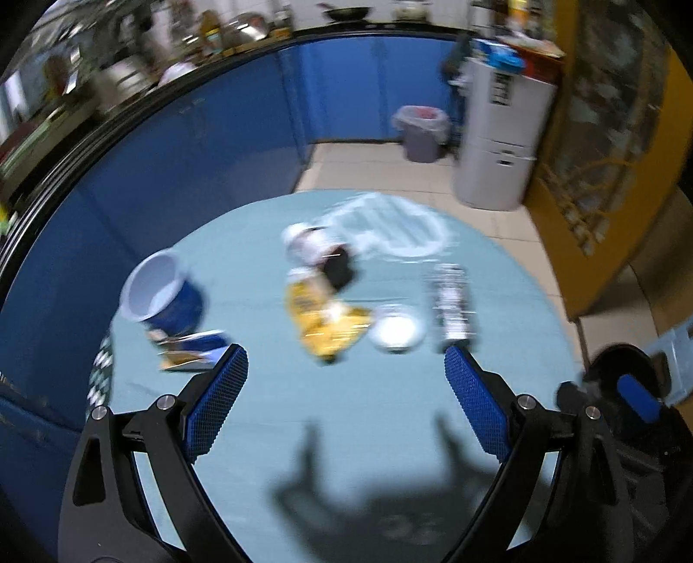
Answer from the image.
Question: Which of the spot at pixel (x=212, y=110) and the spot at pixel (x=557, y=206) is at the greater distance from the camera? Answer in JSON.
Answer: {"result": "spot at pixel (x=557, y=206)"}

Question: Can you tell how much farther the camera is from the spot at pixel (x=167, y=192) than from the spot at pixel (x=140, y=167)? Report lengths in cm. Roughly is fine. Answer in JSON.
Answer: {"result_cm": 10}

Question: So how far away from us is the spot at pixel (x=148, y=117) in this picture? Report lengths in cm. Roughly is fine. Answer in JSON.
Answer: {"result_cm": 37}

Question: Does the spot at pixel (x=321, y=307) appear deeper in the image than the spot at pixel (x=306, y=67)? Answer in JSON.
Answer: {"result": false}

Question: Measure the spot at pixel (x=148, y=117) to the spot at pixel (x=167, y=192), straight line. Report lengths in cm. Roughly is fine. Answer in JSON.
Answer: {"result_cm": 19}

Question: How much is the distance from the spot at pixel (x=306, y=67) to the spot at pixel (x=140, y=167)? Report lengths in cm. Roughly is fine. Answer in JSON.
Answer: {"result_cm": 131}

